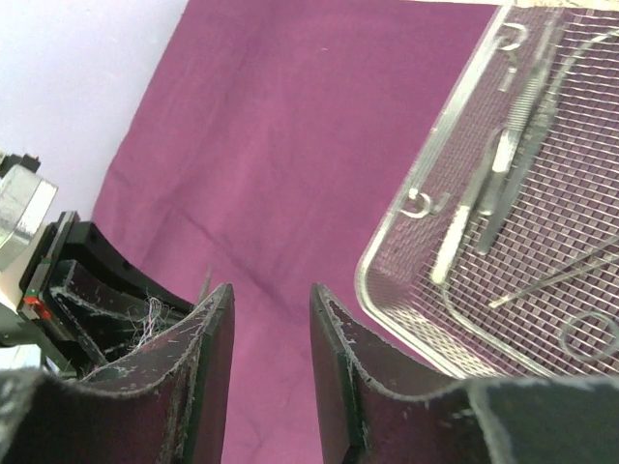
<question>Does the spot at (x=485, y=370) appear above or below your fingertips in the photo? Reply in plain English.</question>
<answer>The spot at (x=485, y=370) appears below the fingertips in the photo.</answer>
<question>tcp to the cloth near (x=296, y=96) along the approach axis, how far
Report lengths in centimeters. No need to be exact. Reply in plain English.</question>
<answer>Ignoring sideways offset, the cloth near (x=296, y=96) is ahead of the fingertips along the gripper's pointing direction by 33 cm.</answer>
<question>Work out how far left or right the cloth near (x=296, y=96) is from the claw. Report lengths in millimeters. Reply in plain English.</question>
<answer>With respect to the gripper tips, the lateral displacement of the cloth near (x=296, y=96) is 18 mm right.</answer>
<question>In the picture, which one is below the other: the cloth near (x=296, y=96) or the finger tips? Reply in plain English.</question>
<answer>The finger tips appear below the cloth near (x=296, y=96) in the picture.</answer>
